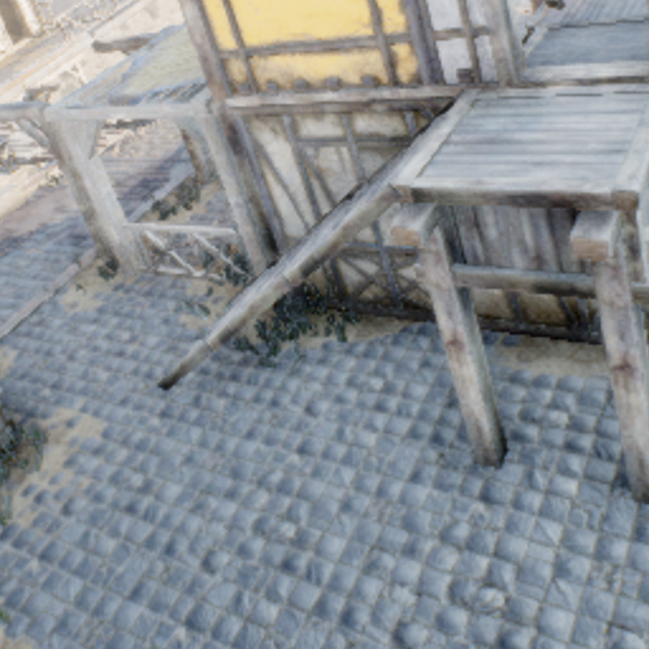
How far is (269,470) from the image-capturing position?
29.3 ft

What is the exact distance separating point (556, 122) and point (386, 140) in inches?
88.9

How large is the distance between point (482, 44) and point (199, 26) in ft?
11.1

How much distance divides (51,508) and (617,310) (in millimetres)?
6319

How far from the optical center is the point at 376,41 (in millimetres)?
7844

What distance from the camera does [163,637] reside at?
7766mm

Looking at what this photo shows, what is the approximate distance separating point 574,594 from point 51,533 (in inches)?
204

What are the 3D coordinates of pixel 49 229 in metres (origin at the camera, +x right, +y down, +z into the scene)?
(-5.27, -1.86, 15.18)

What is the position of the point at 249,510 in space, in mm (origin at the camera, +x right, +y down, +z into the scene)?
(-769, 1725, 8595)

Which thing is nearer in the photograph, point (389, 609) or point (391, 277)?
point (389, 609)

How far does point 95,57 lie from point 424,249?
1002 inches

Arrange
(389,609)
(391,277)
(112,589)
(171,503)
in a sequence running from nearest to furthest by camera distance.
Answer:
(389,609)
(112,589)
(171,503)
(391,277)

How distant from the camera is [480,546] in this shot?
25.1ft

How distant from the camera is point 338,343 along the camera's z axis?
10.2m

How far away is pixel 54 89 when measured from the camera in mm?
24966

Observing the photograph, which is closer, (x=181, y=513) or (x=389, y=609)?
(x=389, y=609)

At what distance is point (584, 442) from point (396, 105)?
3662mm

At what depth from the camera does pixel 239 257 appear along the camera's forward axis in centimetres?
1217

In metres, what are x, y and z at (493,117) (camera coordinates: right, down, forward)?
(1.50, -1.87, 7.11)

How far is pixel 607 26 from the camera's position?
328 inches

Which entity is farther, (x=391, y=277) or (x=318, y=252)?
(x=391, y=277)

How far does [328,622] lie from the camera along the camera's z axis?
7.47m

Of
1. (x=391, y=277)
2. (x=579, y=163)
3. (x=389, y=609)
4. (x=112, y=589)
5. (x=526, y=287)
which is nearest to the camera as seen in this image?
(x=579, y=163)
